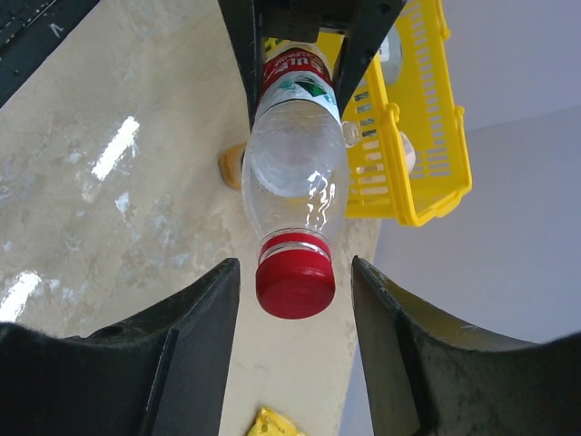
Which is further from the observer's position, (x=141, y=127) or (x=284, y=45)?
(x=141, y=127)

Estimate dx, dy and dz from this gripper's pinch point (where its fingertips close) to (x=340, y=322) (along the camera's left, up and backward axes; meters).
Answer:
(-0.090, -0.183, -0.579)

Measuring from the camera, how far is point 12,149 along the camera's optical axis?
341 millimetres

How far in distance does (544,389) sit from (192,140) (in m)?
0.510

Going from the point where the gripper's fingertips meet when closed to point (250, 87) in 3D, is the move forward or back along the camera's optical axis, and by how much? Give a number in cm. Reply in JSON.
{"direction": "forward", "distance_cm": 8.4}

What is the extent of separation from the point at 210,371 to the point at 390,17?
7.55 inches

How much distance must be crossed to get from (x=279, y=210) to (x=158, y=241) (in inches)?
13.12

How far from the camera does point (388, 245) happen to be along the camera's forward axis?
87.4 centimetres

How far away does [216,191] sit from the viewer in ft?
1.709

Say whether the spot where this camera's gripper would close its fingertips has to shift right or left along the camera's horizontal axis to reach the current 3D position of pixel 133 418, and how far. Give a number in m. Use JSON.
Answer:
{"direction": "left", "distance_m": 0.026}

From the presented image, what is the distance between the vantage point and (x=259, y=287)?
0.458 feet

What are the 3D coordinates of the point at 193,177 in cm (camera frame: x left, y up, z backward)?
(14.4, 6.3, -49.4)

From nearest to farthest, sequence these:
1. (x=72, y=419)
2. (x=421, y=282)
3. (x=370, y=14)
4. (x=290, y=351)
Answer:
(x=72, y=419) < (x=370, y=14) < (x=290, y=351) < (x=421, y=282)

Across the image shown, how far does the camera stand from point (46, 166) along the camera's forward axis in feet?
1.183

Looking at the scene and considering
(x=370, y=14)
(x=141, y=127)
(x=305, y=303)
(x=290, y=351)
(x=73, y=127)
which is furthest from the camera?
(x=290, y=351)

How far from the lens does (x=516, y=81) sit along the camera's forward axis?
2.508 ft

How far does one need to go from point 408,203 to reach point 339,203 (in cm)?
30.0

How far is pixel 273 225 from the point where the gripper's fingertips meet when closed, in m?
0.020

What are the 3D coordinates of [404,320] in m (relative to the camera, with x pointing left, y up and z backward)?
(-0.025, -0.022, -0.082)

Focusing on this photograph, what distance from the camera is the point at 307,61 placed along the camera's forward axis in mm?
232

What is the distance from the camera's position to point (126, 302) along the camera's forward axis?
408mm

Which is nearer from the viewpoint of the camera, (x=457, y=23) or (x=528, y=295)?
(x=528, y=295)

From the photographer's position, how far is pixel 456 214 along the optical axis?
0.810m

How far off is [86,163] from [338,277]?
500 mm

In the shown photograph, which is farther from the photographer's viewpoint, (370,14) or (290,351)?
(290,351)

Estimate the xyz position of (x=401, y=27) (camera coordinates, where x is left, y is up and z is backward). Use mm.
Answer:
(-199, 375, -678)

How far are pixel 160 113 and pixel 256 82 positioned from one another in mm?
283
